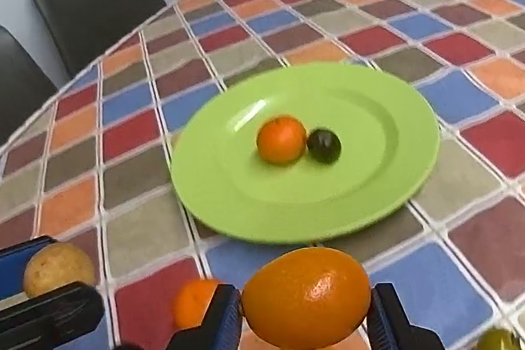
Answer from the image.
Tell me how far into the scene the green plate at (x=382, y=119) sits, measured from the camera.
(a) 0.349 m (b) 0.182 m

(a) 0.349 m

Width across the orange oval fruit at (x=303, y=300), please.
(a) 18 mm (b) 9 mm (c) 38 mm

(c) 38 mm

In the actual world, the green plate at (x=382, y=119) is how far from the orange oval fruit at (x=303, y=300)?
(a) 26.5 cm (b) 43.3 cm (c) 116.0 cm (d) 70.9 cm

(a) 26.5 cm

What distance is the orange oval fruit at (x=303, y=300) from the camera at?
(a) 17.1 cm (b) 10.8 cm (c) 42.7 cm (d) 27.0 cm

(b) 10.8 cm

